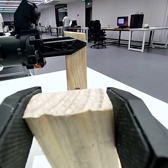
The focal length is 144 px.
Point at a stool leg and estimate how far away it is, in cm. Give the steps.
Position in the image: (75, 129)
Edge pixels: (38, 144), (113, 136)
Size in the image = √((113 − 38)² + (144 − 136)²) = 75 px
Real size ≈ 4.2 cm
Depth = focal length × real size ÷ size in the image = 144 × 4.2 ÷ 75 = 8.1 cm
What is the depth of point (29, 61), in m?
0.23
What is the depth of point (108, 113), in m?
0.07
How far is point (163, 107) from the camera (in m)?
0.46
